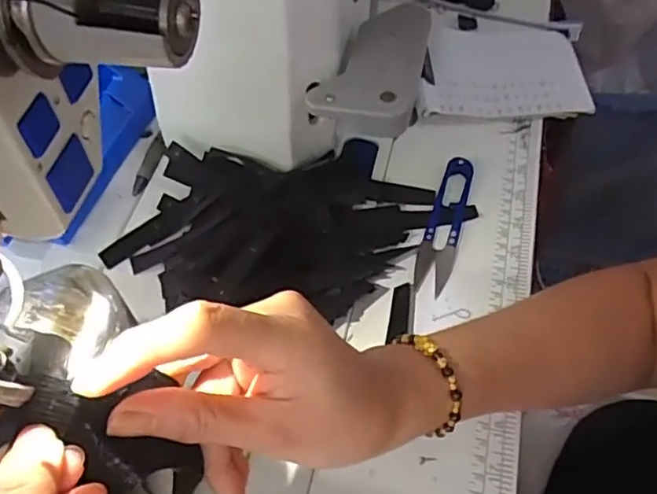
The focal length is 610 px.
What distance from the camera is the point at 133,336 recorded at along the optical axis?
0.201 meters

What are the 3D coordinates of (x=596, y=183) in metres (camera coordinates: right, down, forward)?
(0.358, -0.084, 0.816)

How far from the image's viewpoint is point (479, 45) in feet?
1.765

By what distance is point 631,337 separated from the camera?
1.087 ft

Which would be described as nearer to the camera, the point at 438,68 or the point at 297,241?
the point at 297,241

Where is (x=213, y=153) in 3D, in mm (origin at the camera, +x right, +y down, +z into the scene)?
(-87, -71, 463)

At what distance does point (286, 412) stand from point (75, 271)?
0.096m

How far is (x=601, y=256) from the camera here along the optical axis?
0.956 meters

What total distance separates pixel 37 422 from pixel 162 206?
0.901 feet

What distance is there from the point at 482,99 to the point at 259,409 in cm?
36.6

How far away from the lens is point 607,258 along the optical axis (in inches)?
37.65

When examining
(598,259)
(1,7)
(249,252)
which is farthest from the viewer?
(598,259)

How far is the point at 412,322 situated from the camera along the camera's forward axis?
0.418m

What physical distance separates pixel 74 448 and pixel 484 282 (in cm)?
29.5

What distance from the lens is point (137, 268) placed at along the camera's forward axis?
17.19 inches

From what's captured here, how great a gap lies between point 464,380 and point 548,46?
361mm

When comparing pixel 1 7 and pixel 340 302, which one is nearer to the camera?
pixel 1 7

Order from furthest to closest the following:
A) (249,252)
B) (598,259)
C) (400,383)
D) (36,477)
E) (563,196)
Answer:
(598,259), (563,196), (249,252), (400,383), (36,477)

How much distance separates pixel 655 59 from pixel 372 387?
61.7cm

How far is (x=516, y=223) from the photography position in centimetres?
44.5

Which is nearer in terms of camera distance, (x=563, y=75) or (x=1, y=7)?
(x=1, y=7)

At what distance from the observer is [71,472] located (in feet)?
0.645

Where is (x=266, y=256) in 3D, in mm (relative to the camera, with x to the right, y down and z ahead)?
(-42, 7, 407)
